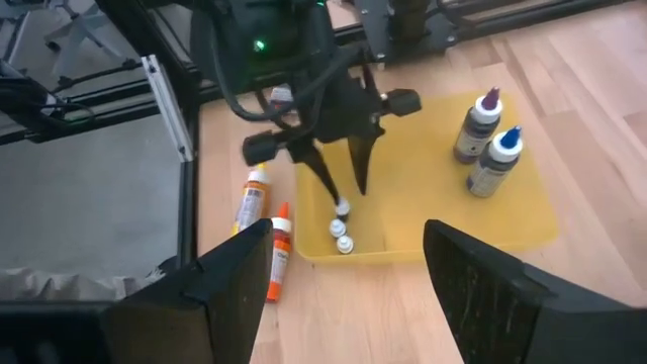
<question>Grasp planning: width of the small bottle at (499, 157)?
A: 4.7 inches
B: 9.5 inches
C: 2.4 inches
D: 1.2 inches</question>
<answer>D</answer>
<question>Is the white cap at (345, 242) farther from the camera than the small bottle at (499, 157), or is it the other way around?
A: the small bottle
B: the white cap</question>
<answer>B</answer>
